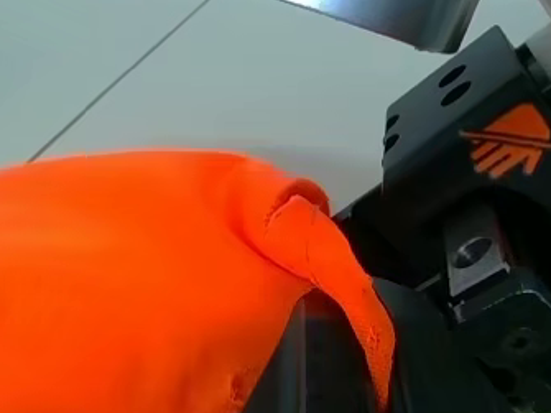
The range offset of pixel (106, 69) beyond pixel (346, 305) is 23 cm.
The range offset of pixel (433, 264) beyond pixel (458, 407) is 5 cm.
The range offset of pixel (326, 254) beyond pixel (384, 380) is 3 cm.
